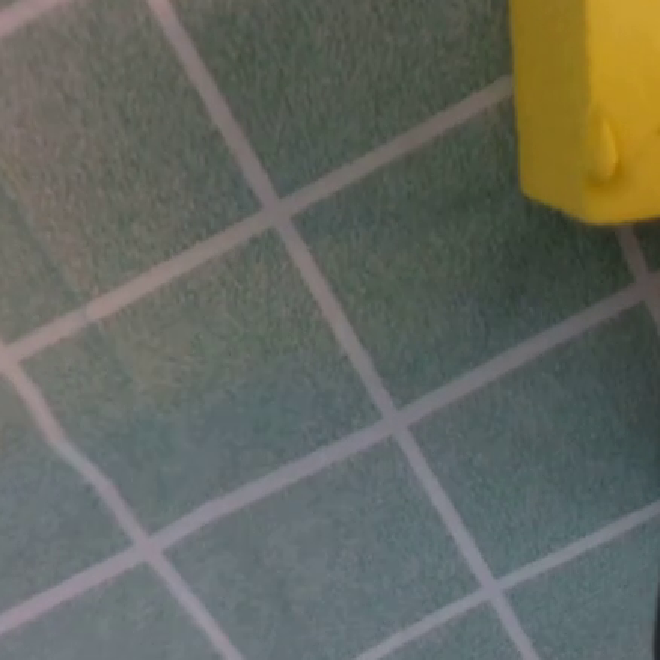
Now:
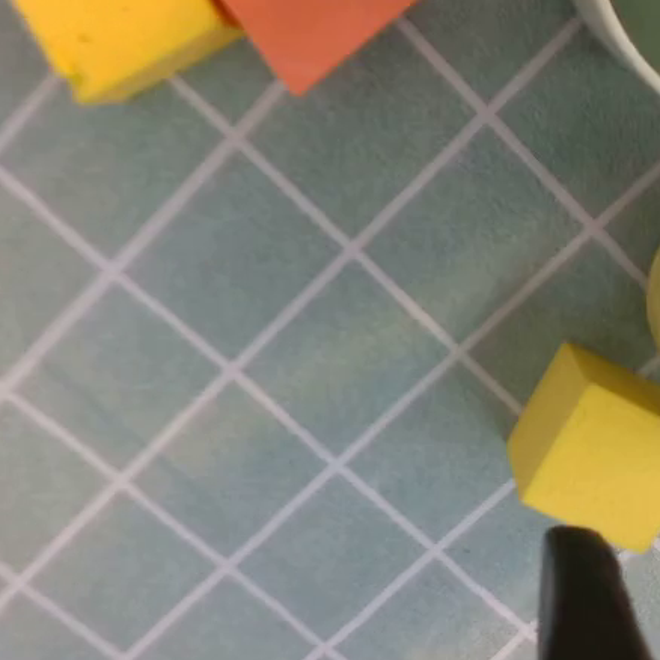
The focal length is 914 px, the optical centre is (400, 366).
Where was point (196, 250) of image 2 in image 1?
[520, 420]
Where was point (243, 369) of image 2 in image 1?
[507, 593]
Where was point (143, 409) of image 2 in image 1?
[343, 615]
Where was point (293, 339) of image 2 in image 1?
[592, 569]
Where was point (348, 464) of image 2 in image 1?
out of view
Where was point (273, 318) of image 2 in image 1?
[580, 535]
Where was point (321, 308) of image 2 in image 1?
[650, 537]
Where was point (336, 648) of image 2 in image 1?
out of view
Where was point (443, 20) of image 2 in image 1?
out of view
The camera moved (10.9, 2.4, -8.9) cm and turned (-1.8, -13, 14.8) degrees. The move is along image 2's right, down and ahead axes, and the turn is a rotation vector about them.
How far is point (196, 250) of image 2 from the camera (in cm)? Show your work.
Match in image 1: (520, 420)
Lens distortion: small
Corrected for the turn = (520, 420) rotated by (1.8, 13, -14.8) degrees = (746, 332)
Parallax in x = 746 - 196 = 550 px
Pixels from centre = 746 - 400 = 346 px
Depth = (focal length · move right - pixels from centre · move ahead) / parallax = (914 · 10.9 - 346 · (-8.9)) / 550 = (9962.6 - (-3079.4)) / 550 = 13042 / 550 = 23.7 cm
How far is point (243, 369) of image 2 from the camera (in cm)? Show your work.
Match in image 1: (507, 593)
Lens distortion: small
Corrected for the turn = (507, 593) rotated by (1.8, 13, -14.8) degrees = (778, 512)
Parallax in x = 778 - 243 = 535 px
Pixels from centre = 778 - 400 = 378 px
Depth = (focal length · move right - pixels from centre · move ahead) / parallax = (914 · 10.9 - 378 · (-8.9)) / 535 = (9962.6 - (-3364.2)) / 535 = 13326.8 / 535 = 24.9 cm
